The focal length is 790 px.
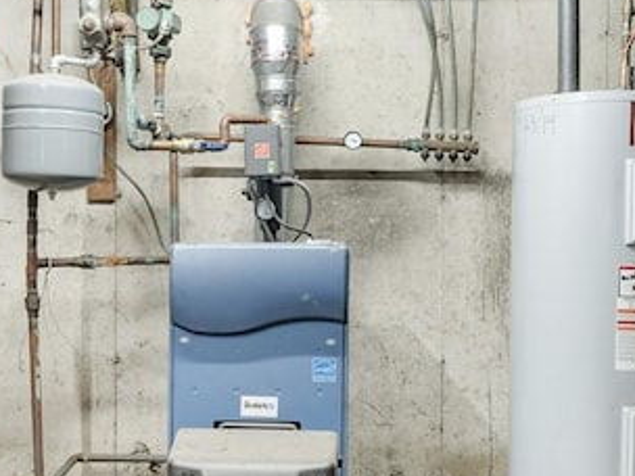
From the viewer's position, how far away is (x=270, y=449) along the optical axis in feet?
4.91

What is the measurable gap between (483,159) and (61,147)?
4.60 ft

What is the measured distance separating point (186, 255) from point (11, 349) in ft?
4.02

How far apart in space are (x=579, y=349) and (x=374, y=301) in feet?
2.86

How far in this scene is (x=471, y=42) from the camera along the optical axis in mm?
2734

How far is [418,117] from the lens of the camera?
2739 mm

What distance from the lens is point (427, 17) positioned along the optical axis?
2.72 metres

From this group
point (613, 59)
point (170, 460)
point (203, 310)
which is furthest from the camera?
point (613, 59)

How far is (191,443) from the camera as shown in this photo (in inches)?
61.2

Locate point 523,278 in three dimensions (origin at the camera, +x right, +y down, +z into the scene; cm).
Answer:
(56, 11, 212)

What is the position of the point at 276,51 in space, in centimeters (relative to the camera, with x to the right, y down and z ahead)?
(-12, -56, 241)

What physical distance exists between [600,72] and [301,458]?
1.90 meters

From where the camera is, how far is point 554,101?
6.67 ft

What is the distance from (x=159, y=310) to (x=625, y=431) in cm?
155

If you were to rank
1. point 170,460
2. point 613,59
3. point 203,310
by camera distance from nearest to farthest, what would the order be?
point 170,460 < point 203,310 < point 613,59

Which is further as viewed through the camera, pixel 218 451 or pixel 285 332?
pixel 285 332

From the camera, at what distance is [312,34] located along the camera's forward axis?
2756 millimetres

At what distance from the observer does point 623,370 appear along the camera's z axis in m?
1.98

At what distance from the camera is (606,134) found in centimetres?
197

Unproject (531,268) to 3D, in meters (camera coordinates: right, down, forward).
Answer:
(0.57, 0.08, 2.09)

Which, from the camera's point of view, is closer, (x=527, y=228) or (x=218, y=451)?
(x=218, y=451)

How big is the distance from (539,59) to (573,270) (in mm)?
1020
